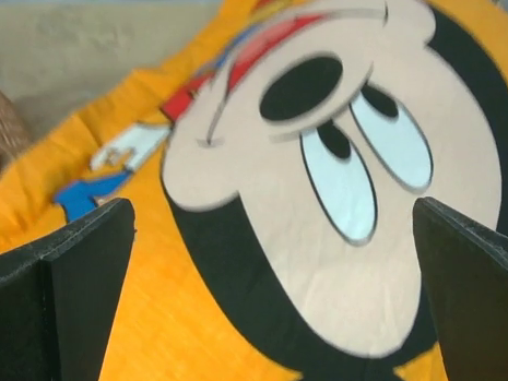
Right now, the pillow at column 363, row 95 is 21 centimetres from the gripper tips.
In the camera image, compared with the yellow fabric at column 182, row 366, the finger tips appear higher.
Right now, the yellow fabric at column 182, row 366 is 16 centimetres from the gripper tips.
